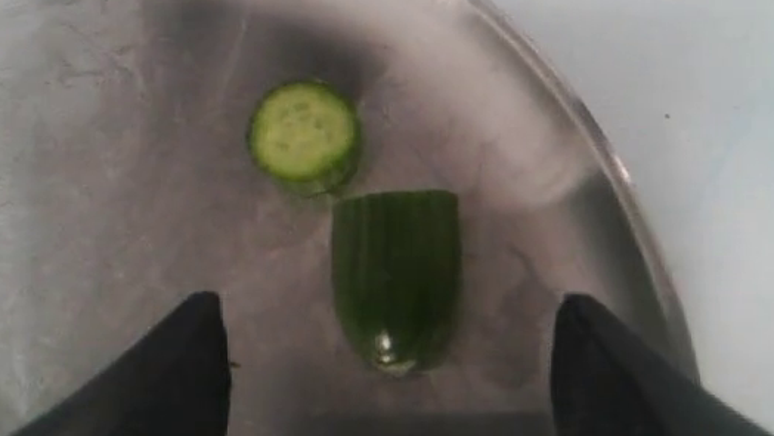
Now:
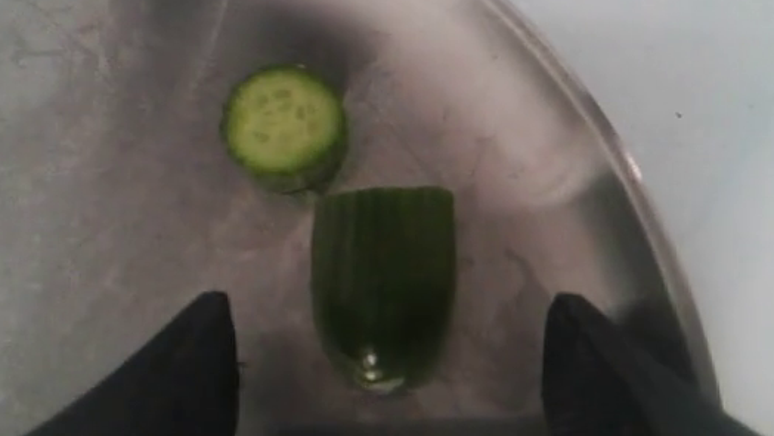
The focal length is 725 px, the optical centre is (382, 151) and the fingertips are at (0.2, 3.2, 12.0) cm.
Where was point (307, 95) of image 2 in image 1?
[324, 107]
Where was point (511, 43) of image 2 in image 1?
[509, 56]
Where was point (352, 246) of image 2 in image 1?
[366, 244]
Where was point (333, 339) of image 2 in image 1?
[352, 327]
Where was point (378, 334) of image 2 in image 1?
[392, 322]
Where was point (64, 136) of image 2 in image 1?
[107, 149]
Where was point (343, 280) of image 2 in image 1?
[360, 274]
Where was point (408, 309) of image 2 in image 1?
[418, 299]
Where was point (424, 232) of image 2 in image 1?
[431, 231]
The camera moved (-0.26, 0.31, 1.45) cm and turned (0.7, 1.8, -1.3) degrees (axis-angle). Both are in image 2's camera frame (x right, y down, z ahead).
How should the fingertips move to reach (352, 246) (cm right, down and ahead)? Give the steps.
Same point in image 1: (366, 244)
Lens distortion: small
Without the rotation = (366, 244) rotated by (-0.7, -1.8, 1.3) degrees = (341, 252)
Disparity in x = 341 - 352 = -11 px
Pixels from centre = 341 - 382 = -41 px
Depth = (focal length · move right - pixels from centre · move ahead) / disparity = (725 · (-0.26) - (-41) · 1.45) / (-11) = (-188.5 - (-59.45)) / (-11) = -129.05 / (-11) = 11.7 cm
Right of the camera = (x - centre x) · depth / focal length = (352 - 382) · 11.7 / 725 = -0.5 cm
Down from the camera = (y - centre y) · depth / focal length = (246 - 151) · 11.7 / 725 = 1.5 cm
Offset = (right, down, depth) - fingertips = (-0.5, 1.5, 11.7) - (0.2, 3.2, 12.0) = (-0.7, -1.7, -0.3) cm
Would the fingertips close on that exact spot? maybe
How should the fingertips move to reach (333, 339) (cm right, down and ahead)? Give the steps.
Same point in image 1: (352, 327)
Lens distortion: small
Without the rotation = (352, 327) rotated by (-0.7, -1.8, 1.3) degrees = (325, 336)
Disparity in x = 325 - 333 = -8 px, too small to triangulate
Depth by eye ≈ 12.0 cm
Right of the camera = (x - centre x) · depth / focal length = (333 - 382) · 12.0 / 725 = -0.8 cm
Down from the camera = (y - centre y) · depth / focal length = (339 - 151) · 12.0 / 725 = 3.1 cm
Offset = (right, down, depth) - fingertips = (-0.8, 3.1, 12.0) - (0.2, 3.2, 12.0) = (-1.0, -0.1, 0.0) cm
Would the fingertips close on that exact spot? yes
